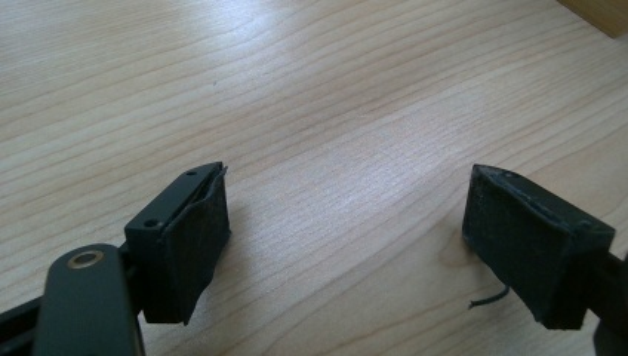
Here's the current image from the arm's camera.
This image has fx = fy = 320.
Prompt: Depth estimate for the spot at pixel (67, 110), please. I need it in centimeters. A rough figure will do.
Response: 13

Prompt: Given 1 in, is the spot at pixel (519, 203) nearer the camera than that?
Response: No.

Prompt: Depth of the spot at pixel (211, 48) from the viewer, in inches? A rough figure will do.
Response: 6

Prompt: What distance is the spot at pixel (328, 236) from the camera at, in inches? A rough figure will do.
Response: 4

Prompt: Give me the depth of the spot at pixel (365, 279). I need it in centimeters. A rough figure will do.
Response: 10

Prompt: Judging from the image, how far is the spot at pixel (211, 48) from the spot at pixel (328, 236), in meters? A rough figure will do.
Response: 0.10

